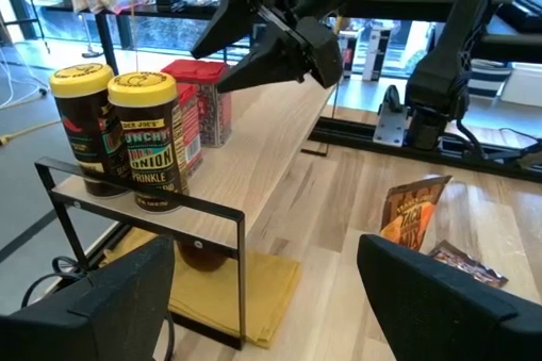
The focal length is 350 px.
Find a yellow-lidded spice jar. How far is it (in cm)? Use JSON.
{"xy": [144, 95], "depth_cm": 23.8}
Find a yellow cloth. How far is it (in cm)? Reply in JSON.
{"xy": [202, 299], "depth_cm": 39.3}
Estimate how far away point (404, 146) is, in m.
0.627
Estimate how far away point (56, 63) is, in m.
3.366
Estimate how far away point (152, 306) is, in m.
0.087
